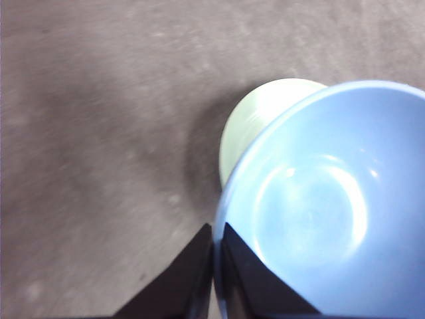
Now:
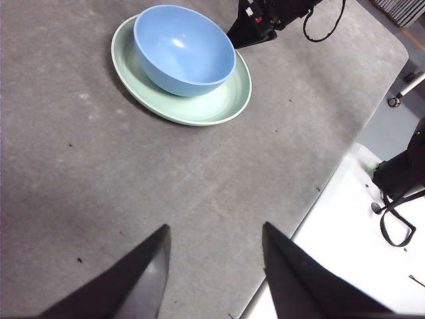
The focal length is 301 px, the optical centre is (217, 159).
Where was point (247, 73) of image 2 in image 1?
hidden
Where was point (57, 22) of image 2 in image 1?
[162, 82]
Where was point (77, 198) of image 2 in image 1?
out of view
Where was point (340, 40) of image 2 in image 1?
out of view
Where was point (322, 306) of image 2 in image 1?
on the gripper
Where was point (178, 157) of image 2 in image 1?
hidden
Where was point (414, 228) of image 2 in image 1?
out of view
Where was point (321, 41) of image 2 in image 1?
out of view
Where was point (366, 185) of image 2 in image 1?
out of view
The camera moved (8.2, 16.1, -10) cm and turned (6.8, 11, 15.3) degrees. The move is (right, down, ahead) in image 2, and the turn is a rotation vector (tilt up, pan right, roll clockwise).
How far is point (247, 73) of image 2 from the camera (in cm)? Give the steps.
Match in image 1: hidden, so can't triangulate
Depth: about 46.3 cm
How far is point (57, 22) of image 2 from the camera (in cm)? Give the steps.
Match in image 1: (162, 82)
Lens distortion: small
With the camera's turn undone = (162, 82) rotated by (-6.8, -11, -15.3) degrees = (87, 141)
Shift in y = 141 - 22 = 119 px
Pixels from centre = 141 - 159 = -18 px
Depth = (focal length * move down - pixels from centre * move ahead) / shift = (301 * 16.1 - (-18) * (-10)) / 119 = (4846.1 - 180) / 119 = 4666.1 / 119 = 39.2 cm
